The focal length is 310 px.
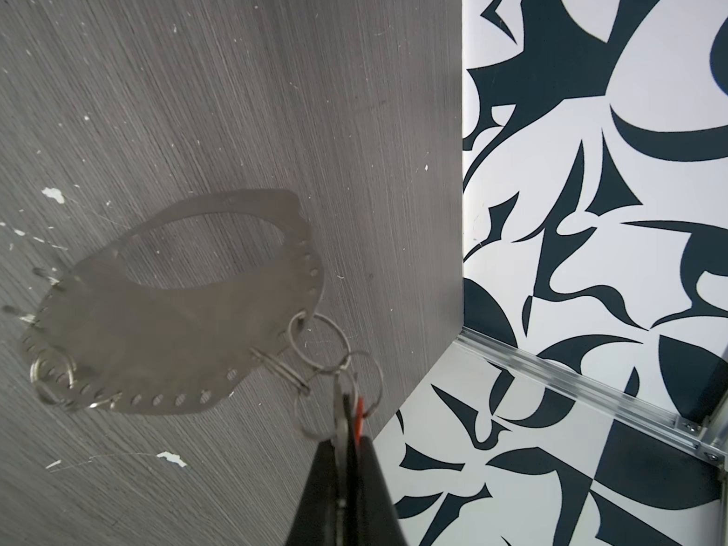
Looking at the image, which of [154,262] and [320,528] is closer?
[320,528]

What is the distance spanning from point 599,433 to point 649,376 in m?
0.133

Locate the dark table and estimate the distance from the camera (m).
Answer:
(208, 87), 0.233 m

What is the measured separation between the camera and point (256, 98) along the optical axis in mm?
261

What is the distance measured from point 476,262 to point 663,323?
29.8 cm

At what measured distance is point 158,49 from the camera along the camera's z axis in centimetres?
20.6

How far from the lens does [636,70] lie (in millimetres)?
385

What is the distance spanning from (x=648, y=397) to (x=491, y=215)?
1.341ft

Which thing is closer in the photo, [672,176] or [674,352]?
[672,176]

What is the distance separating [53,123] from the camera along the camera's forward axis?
0.583 feet

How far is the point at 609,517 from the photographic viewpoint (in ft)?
1.680

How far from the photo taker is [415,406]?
0.662 metres

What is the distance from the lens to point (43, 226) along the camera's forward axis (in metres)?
0.185

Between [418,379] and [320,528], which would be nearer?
[320,528]

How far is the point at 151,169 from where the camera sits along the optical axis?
8.59 inches

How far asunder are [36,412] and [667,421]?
0.857 meters

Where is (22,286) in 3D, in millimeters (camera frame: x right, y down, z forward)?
(-213, 8, 184)

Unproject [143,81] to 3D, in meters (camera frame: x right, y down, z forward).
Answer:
(-0.149, -0.120, 0.203)

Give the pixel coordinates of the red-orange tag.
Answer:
[358,417]
